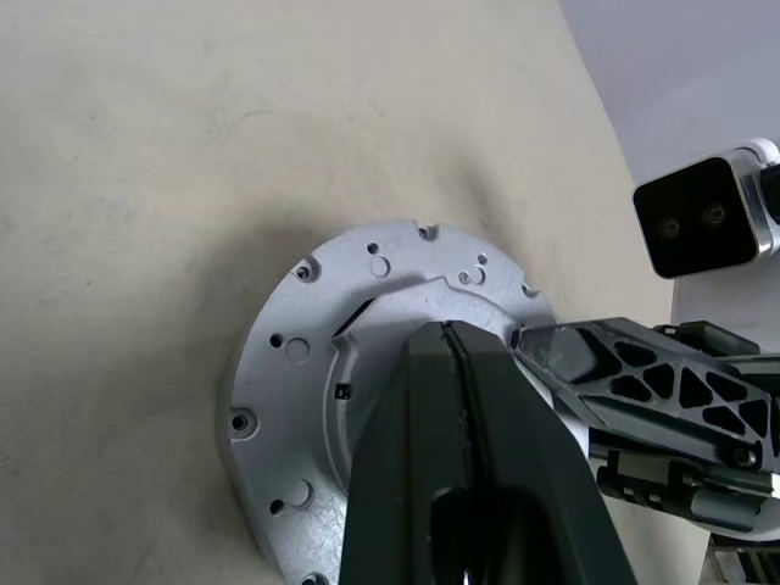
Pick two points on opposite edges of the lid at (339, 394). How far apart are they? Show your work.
True size ≈ 8.9 cm
Edges: (245, 511), (470, 235)
Apparent size = √((470 − 245)² + (511 − 235)²) = 356 px
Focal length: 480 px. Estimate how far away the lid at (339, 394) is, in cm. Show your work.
Depth = focal length × true size ÷ apparent size = 480 × 8.9 ÷ 356 = 12.0 cm
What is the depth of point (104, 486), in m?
0.097
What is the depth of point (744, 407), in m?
0.115
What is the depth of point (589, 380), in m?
0.112
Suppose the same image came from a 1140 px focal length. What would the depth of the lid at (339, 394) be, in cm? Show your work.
Depth = focal length × true size ÷ apparent size = 1140 × 8.9 ÷ 356 = 28.5 cm
